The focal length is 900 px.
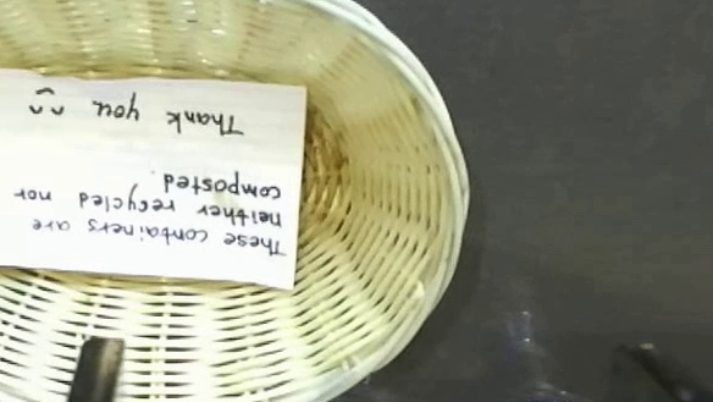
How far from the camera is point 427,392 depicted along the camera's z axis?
0.362 m

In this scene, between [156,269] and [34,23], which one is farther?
[156,269]

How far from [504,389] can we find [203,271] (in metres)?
0.128

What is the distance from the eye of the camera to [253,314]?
1.090 ft

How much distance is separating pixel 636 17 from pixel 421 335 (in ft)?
0.440

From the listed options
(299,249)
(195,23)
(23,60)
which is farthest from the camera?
(299,249)

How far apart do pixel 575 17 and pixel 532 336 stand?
0.118m

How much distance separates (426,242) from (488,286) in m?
0.063

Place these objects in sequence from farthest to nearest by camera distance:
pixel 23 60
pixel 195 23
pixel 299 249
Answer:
pixel 299 249 > pixel 23 60 > pixel 195 23

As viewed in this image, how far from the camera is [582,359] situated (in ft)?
1.179

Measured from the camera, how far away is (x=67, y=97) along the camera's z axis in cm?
32.0

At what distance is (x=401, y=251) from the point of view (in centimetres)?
31.0

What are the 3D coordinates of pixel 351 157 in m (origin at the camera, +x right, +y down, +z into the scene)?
(-0.003, -0.015, 0.316)

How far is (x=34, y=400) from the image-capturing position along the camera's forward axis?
12.15 inches

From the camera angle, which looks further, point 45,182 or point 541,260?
point 541,260

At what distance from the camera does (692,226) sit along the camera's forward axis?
34.4 cm

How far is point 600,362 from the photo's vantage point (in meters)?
0.359

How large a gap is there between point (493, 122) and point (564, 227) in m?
0.047

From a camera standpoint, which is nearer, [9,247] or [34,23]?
[34,23]

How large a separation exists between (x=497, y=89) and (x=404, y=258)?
0.232 feet

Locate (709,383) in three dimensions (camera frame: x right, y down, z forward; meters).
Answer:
(0.131, 0.070, 0.361)

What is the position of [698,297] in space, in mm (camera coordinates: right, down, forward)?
(123, 36, 351)

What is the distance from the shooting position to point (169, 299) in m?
0.336
